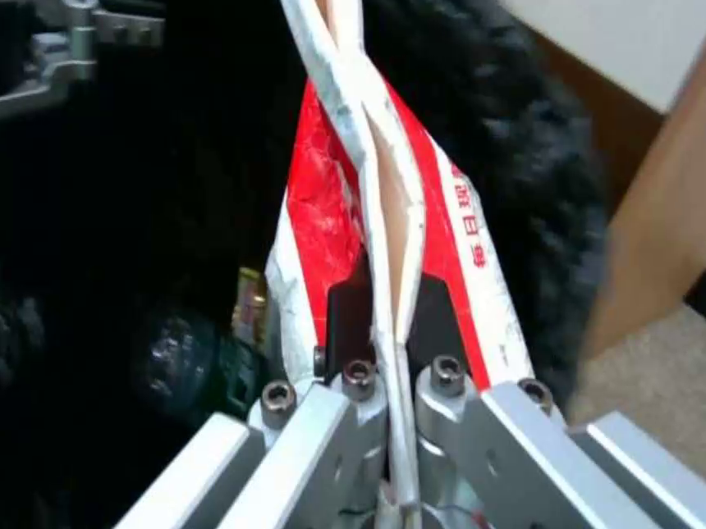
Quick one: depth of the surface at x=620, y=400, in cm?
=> The camera is 51.5 cm from the surface at x=620, y=400.
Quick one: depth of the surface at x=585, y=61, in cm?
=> The camera is 39.0 cm from the surface at x=585, y=61.
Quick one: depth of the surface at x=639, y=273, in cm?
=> The camera is 47.0 cm from the surface at x=639, y=273.
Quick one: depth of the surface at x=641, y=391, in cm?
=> The camera is 52.8 cm from the surface at x=641, y=391.
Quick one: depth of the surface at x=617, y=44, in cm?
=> The camera is 36.0 cm from the surface at x=617, y=44.
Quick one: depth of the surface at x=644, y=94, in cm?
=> The camera is 35.1 cm from the surface at x=644, y=94.
